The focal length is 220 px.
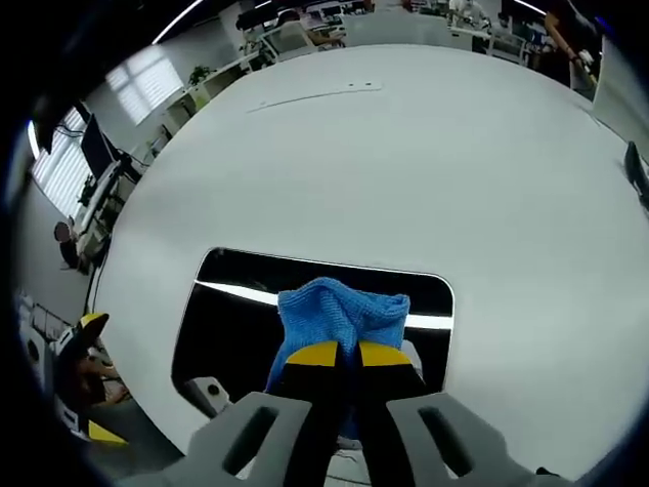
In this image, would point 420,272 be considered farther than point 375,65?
No

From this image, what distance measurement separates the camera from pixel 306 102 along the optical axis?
338mm

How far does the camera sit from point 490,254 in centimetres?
13.1

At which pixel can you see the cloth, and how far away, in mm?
(340, 315), 106 mm

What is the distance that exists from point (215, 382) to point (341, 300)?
0.14 meters

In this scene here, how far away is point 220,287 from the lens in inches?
7.07

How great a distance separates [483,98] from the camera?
0.24 meters

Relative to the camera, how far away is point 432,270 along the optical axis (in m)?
0.14

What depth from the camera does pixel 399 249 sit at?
156 mm

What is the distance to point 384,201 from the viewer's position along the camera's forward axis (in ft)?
0.59

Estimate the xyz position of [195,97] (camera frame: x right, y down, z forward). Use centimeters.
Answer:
(-230.0, -252.4, 259.5)

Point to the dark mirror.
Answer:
(232,315)

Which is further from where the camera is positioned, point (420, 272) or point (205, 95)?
point (205, 95)

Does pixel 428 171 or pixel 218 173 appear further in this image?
pixel 218 173

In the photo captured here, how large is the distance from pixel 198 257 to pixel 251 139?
0.691 ft

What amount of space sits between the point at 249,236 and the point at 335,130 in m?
0.17

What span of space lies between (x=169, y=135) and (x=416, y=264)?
5.08 meters

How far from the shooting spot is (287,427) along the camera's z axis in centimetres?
4.6

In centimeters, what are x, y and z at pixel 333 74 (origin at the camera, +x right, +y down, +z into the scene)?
(1.4, -40.7, 40.0)
